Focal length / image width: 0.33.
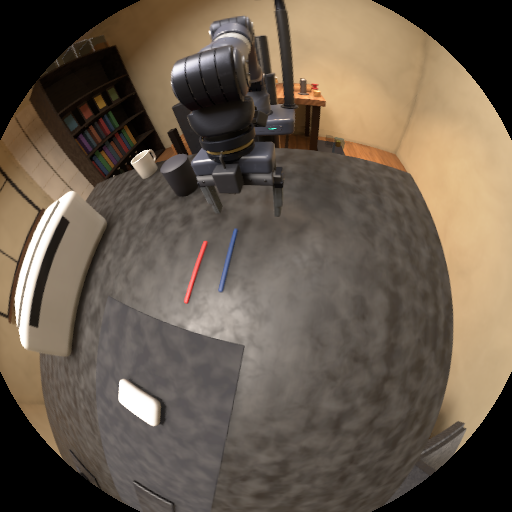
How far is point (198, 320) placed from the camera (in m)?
0.291

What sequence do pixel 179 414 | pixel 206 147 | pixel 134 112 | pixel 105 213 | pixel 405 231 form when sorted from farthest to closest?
pixel 134 112 > pixel 105 213 > pixel 405 231 > pixel 179 414 > pixel 206 147

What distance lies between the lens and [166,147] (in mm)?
2246

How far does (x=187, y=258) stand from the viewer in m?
0.351

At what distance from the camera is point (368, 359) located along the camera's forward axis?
8.54 inches

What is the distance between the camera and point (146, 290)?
0.331 m

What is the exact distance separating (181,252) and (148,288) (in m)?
0.118

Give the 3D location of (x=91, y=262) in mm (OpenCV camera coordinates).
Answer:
(-594, 23, 405)

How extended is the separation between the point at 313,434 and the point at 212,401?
197mm

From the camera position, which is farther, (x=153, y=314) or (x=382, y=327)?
(x=153, y=314)

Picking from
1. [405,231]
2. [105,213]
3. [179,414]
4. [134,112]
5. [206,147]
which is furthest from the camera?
[134,112]

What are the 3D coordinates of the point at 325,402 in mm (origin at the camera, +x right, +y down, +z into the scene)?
(120, 254, 197)

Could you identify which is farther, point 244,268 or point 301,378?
point 244,268

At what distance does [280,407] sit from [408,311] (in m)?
0.310

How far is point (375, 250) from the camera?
0.990 ft

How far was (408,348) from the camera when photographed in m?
0.203

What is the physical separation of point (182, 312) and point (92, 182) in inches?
99.64

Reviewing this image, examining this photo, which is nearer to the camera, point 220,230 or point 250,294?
point 250,294

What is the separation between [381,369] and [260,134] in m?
0.854

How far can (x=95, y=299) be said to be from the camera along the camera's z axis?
1.113 ft

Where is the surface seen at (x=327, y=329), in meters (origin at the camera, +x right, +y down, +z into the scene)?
(0.124, 0.127, 0.256)

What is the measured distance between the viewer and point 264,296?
29.6 centimetres

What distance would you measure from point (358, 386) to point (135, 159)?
3.192ft
